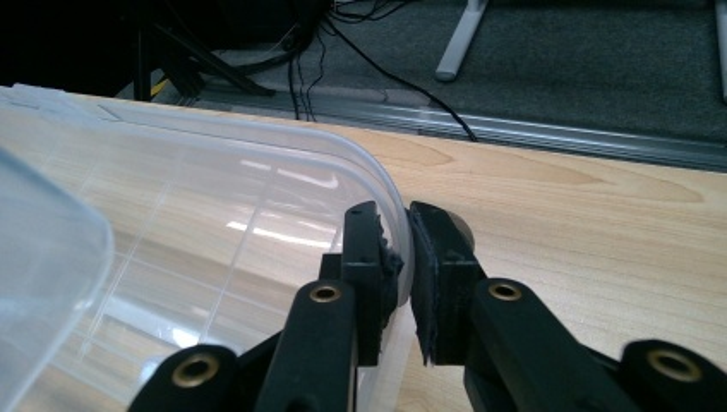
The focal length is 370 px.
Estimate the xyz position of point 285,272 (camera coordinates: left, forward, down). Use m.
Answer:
(0.051, 0.244, 0.043)

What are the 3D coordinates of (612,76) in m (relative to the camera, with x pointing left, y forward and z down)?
(-0.765, 1.132, -0.396)

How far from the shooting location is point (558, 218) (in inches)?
8.80

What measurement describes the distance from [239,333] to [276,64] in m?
1.449

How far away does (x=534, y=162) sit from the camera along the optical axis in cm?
24.8

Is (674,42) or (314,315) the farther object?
(674,42)

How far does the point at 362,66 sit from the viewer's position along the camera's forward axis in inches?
55.25

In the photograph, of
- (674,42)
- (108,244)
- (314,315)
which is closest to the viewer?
(314,315)

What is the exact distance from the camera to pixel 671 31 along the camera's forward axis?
1.177 metres

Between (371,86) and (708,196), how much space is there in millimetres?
1208

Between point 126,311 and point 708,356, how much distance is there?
33.5cm

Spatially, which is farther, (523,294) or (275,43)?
(275,43)

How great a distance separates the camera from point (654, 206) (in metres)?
0.215

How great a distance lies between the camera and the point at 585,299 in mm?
196

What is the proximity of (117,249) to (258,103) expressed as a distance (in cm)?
122.1

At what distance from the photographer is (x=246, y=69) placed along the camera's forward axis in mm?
1469

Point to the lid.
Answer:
[259, 163]

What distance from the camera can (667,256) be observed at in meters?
0.199
